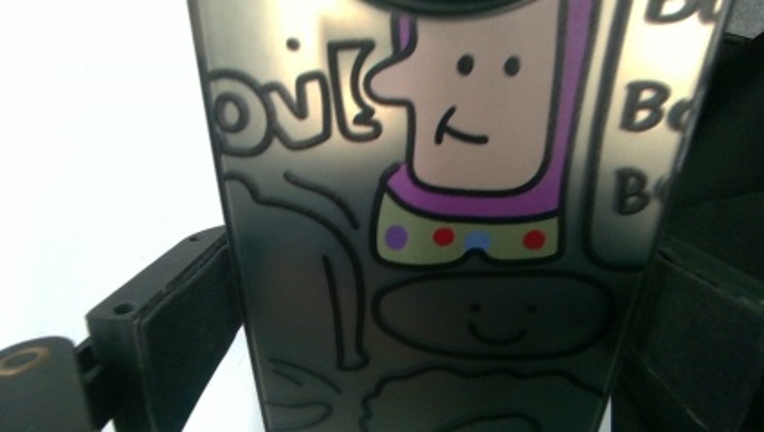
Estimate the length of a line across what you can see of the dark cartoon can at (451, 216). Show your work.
Physical span ~ 6.9 cm
Edges: (226, 216), (662, 216)
Span in the image = 662 - 226 = 436 px
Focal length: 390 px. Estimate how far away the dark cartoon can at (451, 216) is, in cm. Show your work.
Distance = focal length * physical span / span in the image = 390 * 6.9 / 436 = 6.2 cm
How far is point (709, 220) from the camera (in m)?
0.17
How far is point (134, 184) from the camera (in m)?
0.14
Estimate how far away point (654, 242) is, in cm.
6.2
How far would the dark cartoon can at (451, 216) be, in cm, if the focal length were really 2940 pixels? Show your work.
Distance = focal length * physical span / span in the image = 2940 * 6.9 / 436 = 46.5 cm
